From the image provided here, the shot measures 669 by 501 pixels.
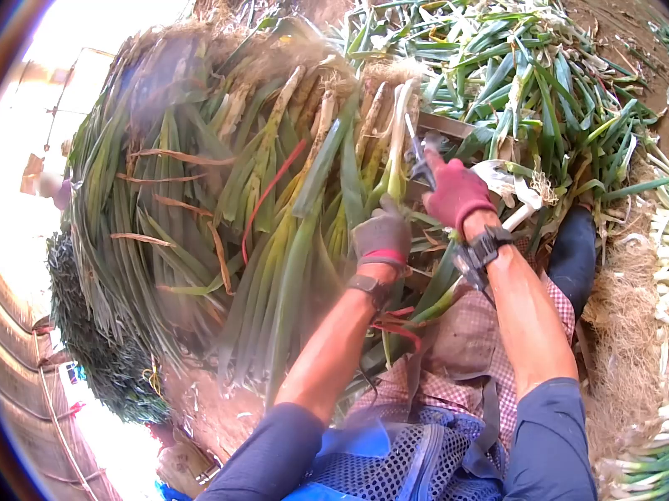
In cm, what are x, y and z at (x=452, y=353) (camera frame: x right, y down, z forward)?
(19.1, 17.1, 36.4)

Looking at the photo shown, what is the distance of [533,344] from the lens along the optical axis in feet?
0.626

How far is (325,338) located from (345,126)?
0.385m

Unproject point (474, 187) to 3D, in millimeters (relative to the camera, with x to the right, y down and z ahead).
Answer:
(185, -85, 297)

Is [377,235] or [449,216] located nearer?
[449,216]

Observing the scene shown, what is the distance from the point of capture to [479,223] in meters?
0.274

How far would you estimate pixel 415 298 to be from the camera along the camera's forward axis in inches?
20.73

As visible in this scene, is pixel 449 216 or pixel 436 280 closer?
pixel 449 216

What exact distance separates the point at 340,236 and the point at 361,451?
34.5 centimetres

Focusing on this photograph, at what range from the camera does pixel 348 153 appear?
0.451 metres

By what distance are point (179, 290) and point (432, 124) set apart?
0.611 meters

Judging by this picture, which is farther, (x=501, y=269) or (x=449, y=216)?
(x=449, y=216)

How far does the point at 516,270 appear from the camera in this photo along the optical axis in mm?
233

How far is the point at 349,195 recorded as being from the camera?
440 mm

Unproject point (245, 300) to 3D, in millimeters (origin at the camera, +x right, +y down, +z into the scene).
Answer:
(-179, 98, 483)

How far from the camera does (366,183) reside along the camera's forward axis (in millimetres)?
459

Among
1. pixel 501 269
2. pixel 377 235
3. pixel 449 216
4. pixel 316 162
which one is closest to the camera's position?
pixel 501 269

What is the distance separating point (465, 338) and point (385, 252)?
198 millimetres

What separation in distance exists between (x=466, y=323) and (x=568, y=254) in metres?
0.299

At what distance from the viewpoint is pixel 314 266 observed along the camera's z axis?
0.464 meters

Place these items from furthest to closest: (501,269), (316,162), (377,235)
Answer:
(316,162)
(377,235)
(501,269)

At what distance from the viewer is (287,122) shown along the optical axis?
1.533ft

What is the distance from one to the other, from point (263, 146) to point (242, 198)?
4.13 inches
